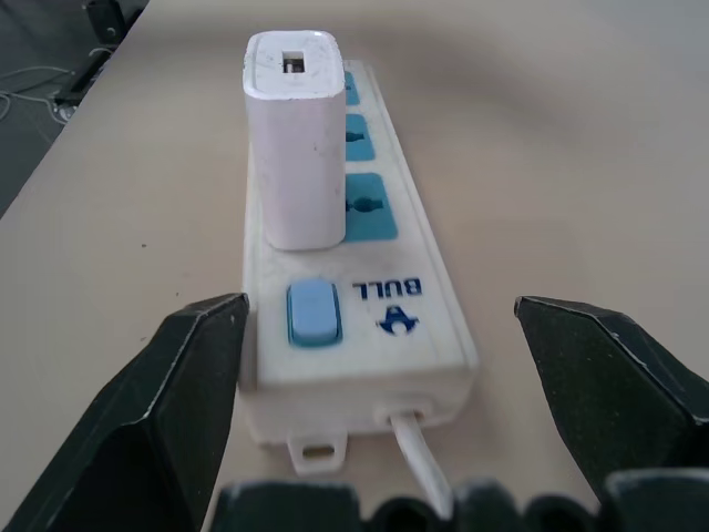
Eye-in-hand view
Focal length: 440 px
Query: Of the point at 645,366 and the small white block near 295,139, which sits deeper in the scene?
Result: small white block near 295,139
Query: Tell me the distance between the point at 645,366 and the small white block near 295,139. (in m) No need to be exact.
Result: 0.08
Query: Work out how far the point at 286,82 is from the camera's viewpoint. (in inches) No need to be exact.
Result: 4
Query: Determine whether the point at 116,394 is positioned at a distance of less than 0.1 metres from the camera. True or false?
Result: true
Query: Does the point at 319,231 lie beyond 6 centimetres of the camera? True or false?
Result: true
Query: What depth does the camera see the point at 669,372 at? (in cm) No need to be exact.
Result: 6
